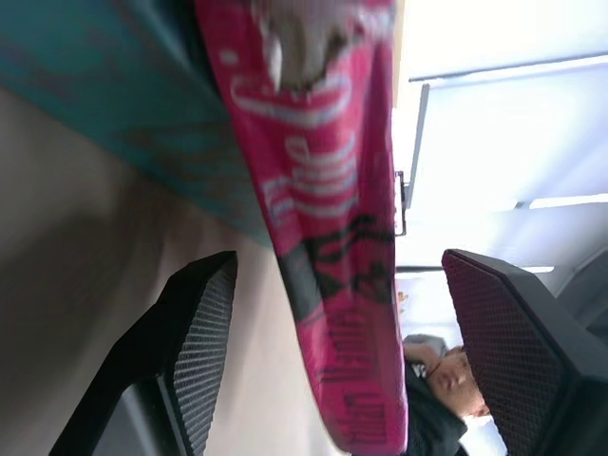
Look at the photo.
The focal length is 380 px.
1. How far into the scene is pixel (285, 189), counting from the camera? Tell me briefly.
Depth: 7cm.
2. Compute the depth of pixel (350, 385) in camera coordinates. Tell me briefly.
11cm from the camera.
3. Compare the depth of pixel (331, 398) and pixel (494, 369). Which is farther? Answer in a sentence.
That's pixel (331, 398).
4. Could you estimate how far pixel (187, 386) is from the camera? Answer in a sentence.
It's roughly 6cm from the lens.
